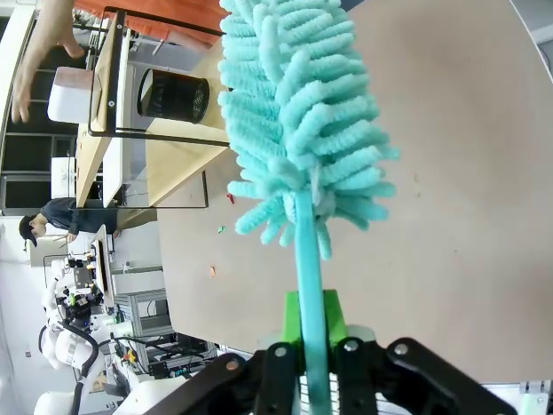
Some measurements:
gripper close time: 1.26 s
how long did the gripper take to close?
The gripper took 1.26 s to close.
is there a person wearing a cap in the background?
Yes, a dark cap.
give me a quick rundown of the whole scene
A black gripper with green fingertips is holding a fluffy teal duster over a tan tabletop with a few small bits scattered on it. The view is turned sideways, and a black mesh cup and a wire rack sit off to the left. In the background there's a person in a dark cap and a white robot arm in what looks like a lab.
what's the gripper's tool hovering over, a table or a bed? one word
Table
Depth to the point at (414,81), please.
0.40m
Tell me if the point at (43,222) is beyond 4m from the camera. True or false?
False
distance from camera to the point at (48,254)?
4.39m
